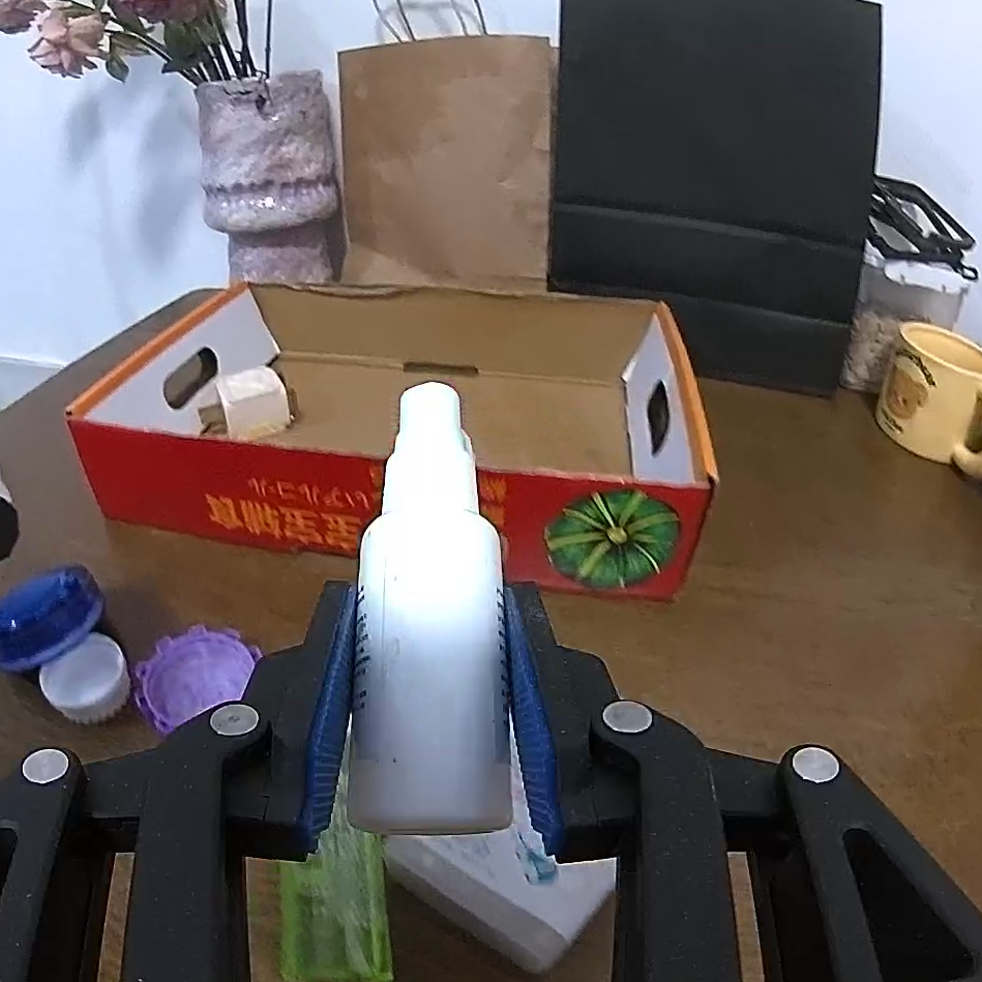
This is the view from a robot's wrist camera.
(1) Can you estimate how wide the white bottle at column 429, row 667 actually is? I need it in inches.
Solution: 1.0 in.
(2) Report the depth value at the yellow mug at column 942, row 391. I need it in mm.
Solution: 345 mm.
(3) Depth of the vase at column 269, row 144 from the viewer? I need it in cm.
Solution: 50.7 cm.
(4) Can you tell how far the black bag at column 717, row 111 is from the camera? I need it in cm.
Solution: 38.7 cm.
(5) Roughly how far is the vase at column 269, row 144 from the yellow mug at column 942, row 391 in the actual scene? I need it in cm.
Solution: 57.8 cm.
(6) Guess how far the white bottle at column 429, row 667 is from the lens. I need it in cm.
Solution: 10.0 cm.
